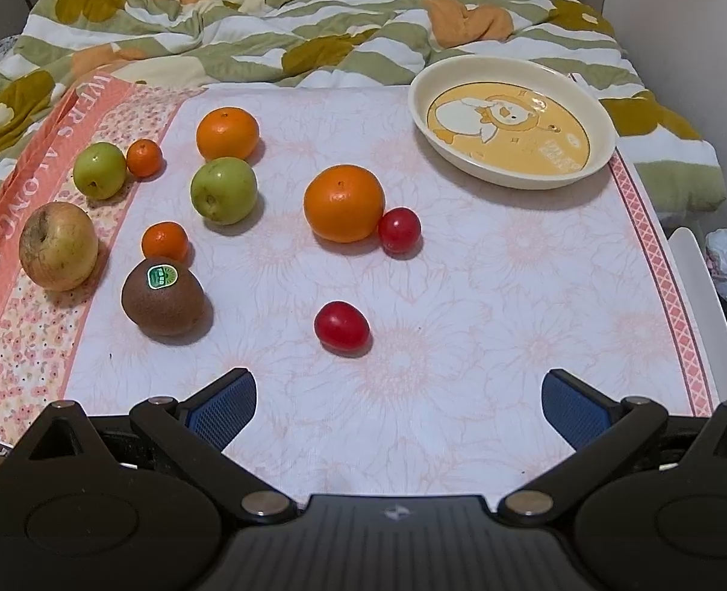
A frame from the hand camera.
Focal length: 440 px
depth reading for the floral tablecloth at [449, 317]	0.307 m.
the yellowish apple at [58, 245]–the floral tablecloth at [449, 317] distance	0.299 m.
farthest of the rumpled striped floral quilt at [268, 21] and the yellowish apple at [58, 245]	The rumpled striped floral quilt.
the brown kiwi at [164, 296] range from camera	0.279 m.
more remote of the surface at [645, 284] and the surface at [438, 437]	The surface at [645, 284].
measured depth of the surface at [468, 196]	0.365 m.
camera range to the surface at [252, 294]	0.321 m.
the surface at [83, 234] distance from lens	0.304 m.
